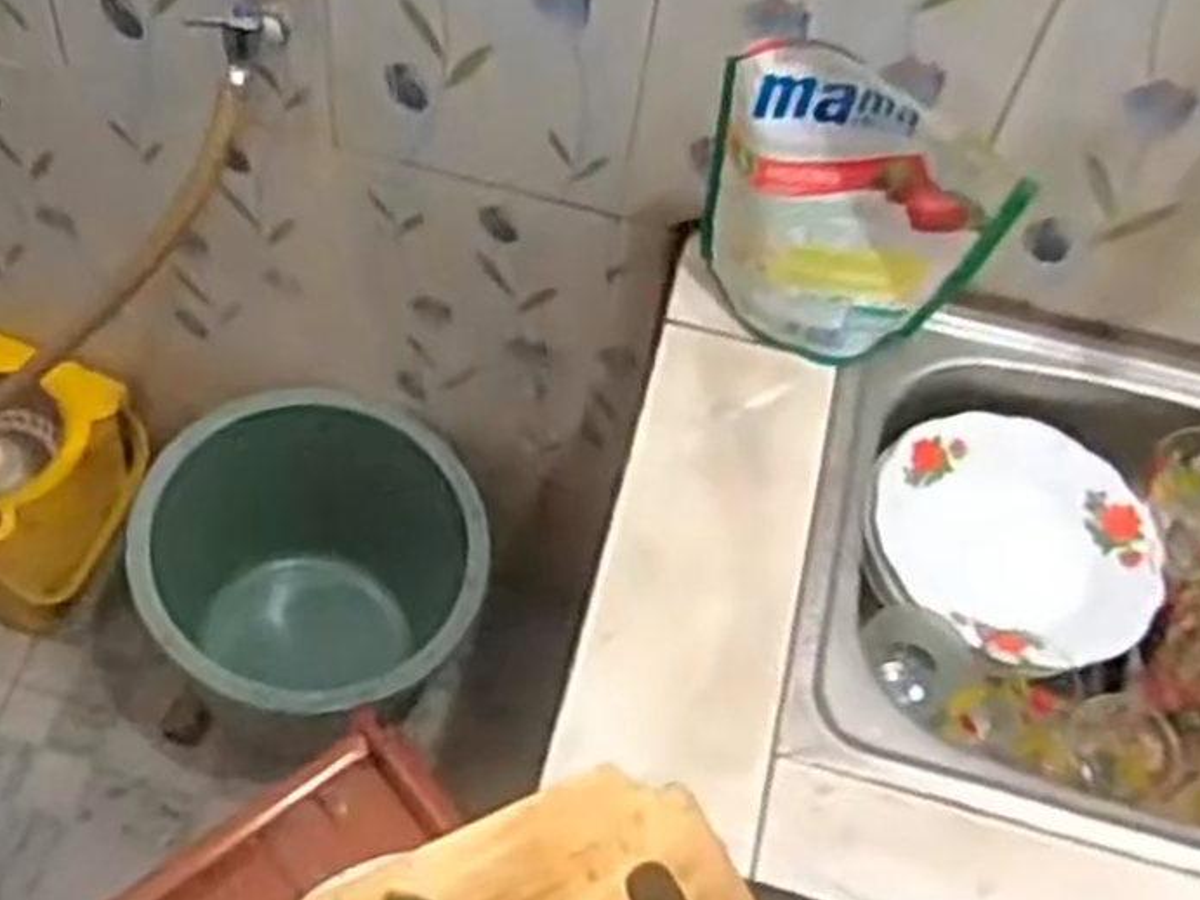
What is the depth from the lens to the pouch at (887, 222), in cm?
90.4
